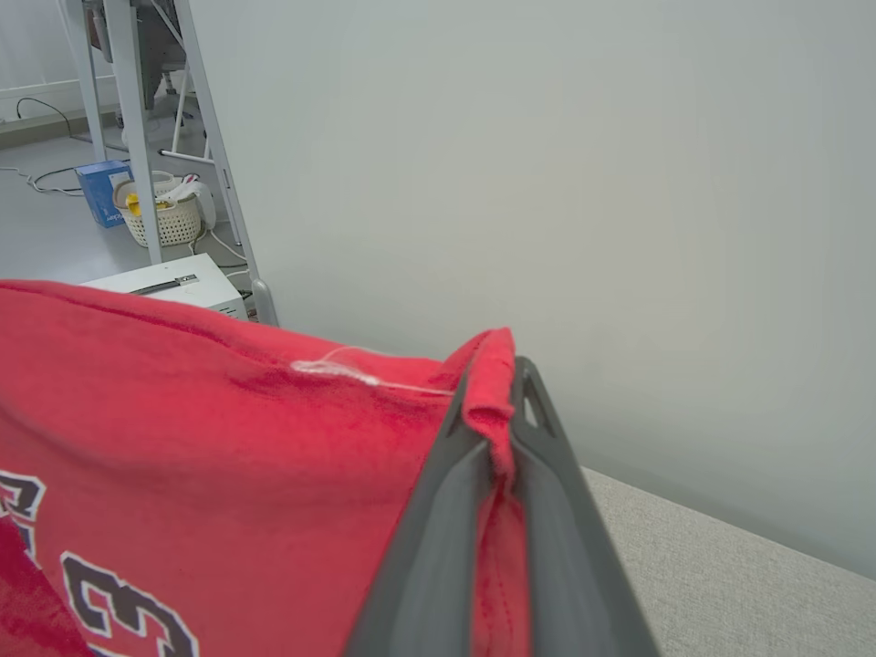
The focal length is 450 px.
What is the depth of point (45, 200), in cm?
156.8
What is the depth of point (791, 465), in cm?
45.9
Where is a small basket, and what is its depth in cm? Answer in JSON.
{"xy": [180, 220], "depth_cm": 129.9}
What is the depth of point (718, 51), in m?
0.328
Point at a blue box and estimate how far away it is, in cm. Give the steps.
Pixel: (99, 176)
Edges: (100, 162), (118, 224)
Size in pixels = sqrt((118 - 100)^2 + (224 - 162)^2) = 65 px
Real size: about 19.4 cm
Distance = focal length * real size / size in pixels = 450 * 19.4 / 65 = 134.3 cm
